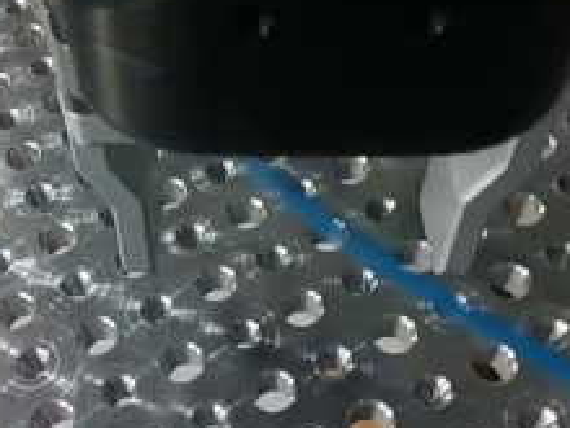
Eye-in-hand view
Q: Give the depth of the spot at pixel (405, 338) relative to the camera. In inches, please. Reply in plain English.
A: Relative to the camera, the spot at pixel (405, 338) sits at a depth of 7 inches.
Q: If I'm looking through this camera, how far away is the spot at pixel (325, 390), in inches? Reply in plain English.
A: The distance from the camera to the spot at pixel (325, 390) is 6 inches.
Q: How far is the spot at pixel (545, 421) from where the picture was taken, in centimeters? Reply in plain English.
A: From the lens, the spot at pixel (545, 421) is about 16 centimeters away.
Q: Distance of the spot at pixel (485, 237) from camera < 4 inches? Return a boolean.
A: false
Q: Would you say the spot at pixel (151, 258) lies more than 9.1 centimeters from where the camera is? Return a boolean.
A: true
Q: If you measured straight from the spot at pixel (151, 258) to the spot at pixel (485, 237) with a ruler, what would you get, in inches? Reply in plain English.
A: As the crow flies, the spot at pixel (151, 258) to the spot at pixel (485, 237) is 3 inches.
